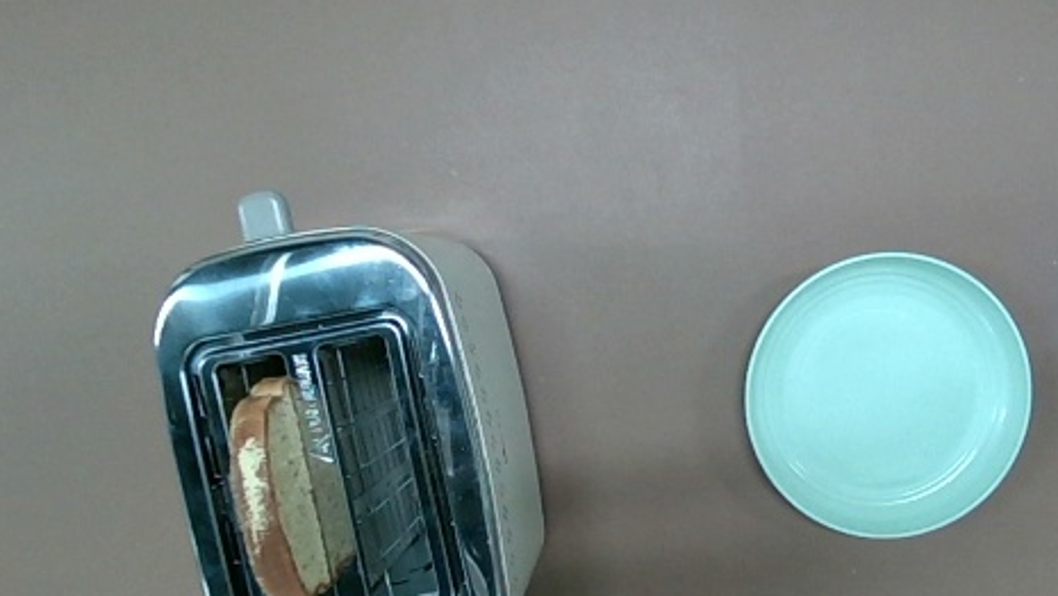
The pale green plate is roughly 19.7 centimeters across.
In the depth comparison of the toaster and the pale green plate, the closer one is the toaster.
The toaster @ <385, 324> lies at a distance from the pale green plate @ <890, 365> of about 35.1 centimeters.
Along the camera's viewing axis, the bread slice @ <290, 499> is 40.7 centimeters out.
